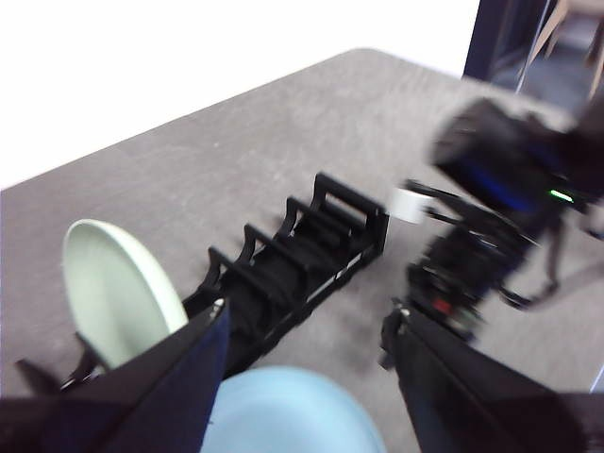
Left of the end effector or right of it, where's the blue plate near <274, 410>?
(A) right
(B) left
B

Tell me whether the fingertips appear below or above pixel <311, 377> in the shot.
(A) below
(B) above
B

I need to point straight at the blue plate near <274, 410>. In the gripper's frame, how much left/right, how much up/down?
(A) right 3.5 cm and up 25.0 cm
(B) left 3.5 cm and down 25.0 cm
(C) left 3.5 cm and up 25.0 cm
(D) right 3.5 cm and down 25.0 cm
B

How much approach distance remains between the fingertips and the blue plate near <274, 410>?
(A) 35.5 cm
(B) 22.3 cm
B

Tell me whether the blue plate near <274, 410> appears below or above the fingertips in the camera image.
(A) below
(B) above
A

